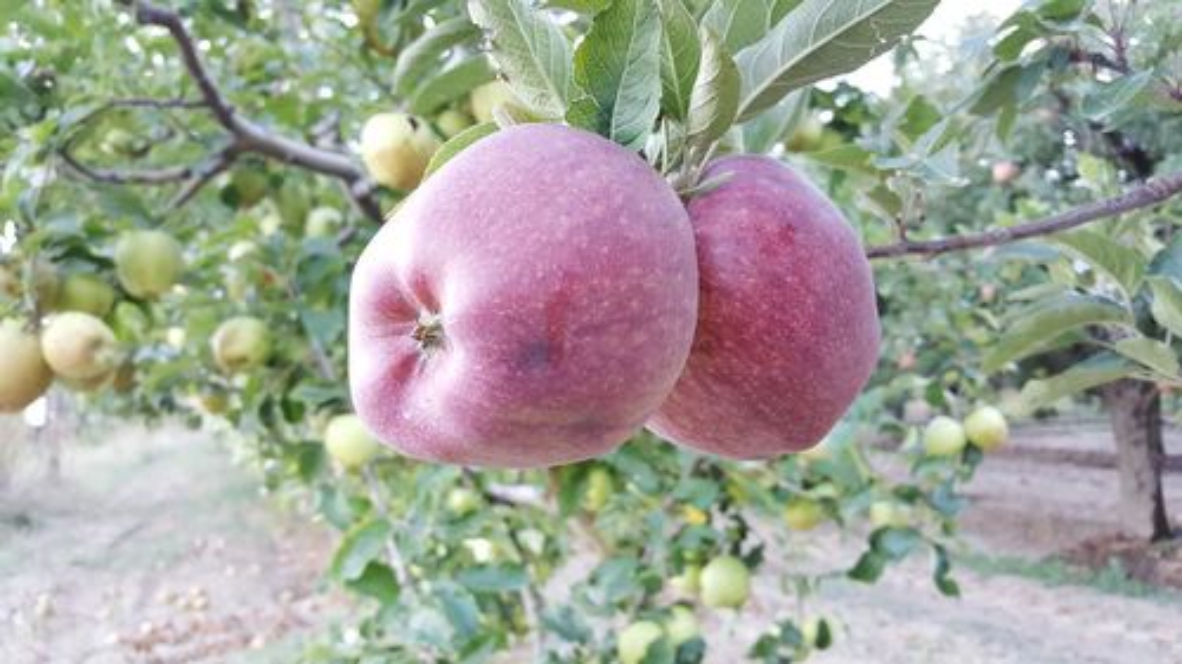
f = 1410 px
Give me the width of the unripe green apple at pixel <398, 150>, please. About 0.055 metres
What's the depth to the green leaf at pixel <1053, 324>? About 0.815 metres
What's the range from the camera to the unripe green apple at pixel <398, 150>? About 0.987 metres
